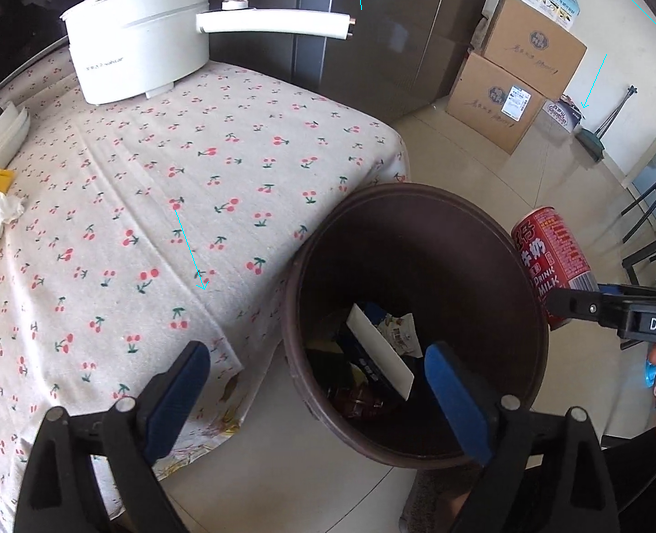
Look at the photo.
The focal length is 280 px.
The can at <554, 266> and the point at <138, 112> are 447 millimetres apart.
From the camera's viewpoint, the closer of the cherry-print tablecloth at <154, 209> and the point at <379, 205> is the cherry-print tablecloth at <154, 209>.
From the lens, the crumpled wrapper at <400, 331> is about 435 millimetres away.
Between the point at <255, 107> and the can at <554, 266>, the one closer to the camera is the can at <554, 266>.
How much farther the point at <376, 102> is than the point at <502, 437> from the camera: 531 millimetres.
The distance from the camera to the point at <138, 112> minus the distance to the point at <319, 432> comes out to -143 millimetres.
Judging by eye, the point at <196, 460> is 337 millimetres from the camera.
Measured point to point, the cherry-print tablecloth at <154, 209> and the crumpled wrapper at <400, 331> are 383 millimetres apart.
